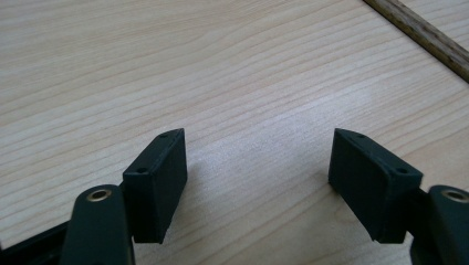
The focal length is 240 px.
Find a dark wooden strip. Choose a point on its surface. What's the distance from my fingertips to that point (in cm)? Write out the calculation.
Where the fingertips would meet: at (255, 148), depth ≈ 11.4 cm
Dark wooden strip: at (419, 35), depth ≈ 14.6 cm
Forward = object depth − fingertip depth = 14.6 − 11.4 = 3.2 cm
Right of the fingertips ≈ 10.4 cm
Down from the fingertips ≈ -6.7 cm
Total distance = √(forward² + right² + down²) = √(3.2² + 10.4² + (-6.7)²) = 12.8 cm
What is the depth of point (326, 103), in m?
0.127
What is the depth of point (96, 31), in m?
0.158
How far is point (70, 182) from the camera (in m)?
0.107
